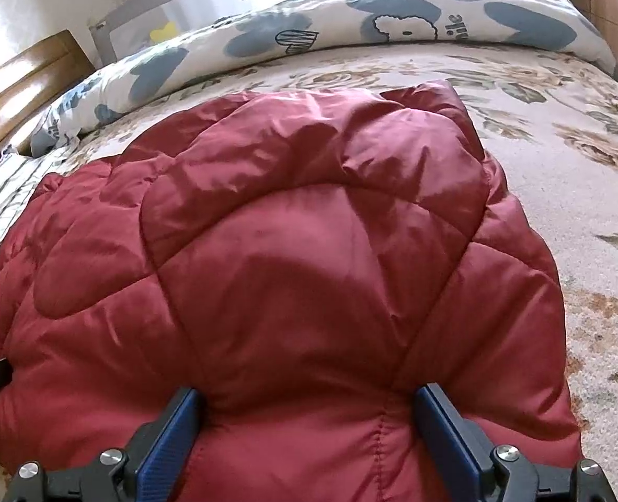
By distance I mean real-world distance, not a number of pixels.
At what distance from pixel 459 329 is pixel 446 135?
11.3 cm

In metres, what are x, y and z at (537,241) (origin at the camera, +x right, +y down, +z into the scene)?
(0.103, -0.009, 0.120)

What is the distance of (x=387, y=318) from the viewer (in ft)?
0.347

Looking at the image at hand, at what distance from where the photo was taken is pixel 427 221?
0.123m

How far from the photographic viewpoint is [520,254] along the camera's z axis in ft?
0.378

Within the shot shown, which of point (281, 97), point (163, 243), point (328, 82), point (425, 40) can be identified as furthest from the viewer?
point (425, 40)

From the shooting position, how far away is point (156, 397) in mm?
103

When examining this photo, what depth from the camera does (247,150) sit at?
15.4 centimetres

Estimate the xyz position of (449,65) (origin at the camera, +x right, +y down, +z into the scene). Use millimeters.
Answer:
(260, -365, 500)

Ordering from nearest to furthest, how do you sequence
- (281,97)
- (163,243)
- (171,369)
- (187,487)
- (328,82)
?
(187,487), (171,369), (163,243), (281,97), (328,82)

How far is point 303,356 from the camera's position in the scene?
102 mm

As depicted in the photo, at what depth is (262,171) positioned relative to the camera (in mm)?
144

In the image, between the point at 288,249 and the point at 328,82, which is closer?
the point at 288,249

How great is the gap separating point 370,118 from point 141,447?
0.611 feet

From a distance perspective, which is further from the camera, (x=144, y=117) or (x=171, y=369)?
(x=144, y=117)

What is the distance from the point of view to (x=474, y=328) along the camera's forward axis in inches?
4.04

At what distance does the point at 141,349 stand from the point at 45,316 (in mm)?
69

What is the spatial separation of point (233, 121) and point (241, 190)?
3.12 inches

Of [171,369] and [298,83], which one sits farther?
[298,83]

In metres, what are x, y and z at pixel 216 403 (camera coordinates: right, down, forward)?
(-0.033, 0.053, 0.102)

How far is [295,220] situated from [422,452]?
3.79 inches

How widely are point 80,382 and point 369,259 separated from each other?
12.8cm

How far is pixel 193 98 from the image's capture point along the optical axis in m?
0.690
